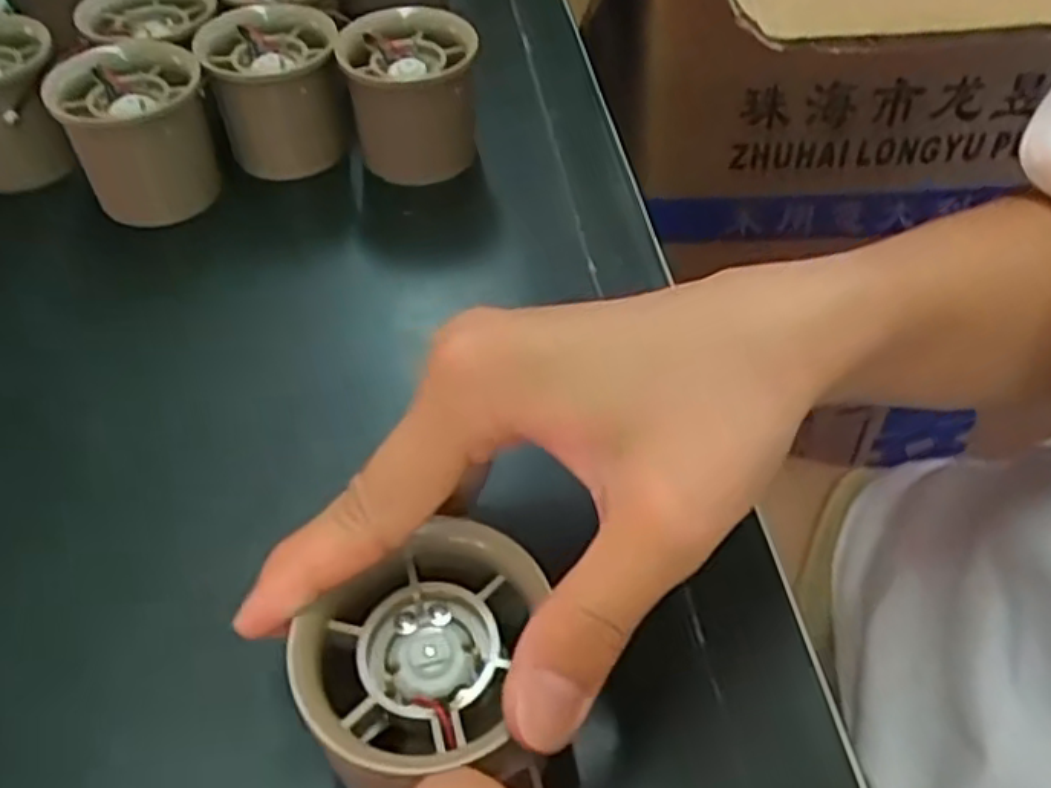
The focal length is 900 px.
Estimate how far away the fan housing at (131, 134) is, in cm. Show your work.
Edges: (113, 44), (149, 228)
Actual size: about 7.5 cm
Size in pixels = sqrt((149 - 113)^2 + (228 - 44)^2) = 187 px
Distance = focal length * actual size / size in pixels = 900 * 7.5 / 187 = 36.1 cm
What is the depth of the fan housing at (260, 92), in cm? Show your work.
Edges: (270, 4), (270, 181)
Actual size: about 7.5 cm
Size in pixels = 181 - 4 = 177 px
Distance = focal length * actual size / size in pixels = 900 * 7.5 / 177 = 38.1 cm
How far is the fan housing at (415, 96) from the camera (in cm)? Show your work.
Edges: (407, 5), (407, 186)
Actual size: about 7.7 cm
Size in pixels = 186 - 5 = 181 px
Distance = focal length * actual size / size in pixels = 900 * 7.7 / 181 = 38.3 cm
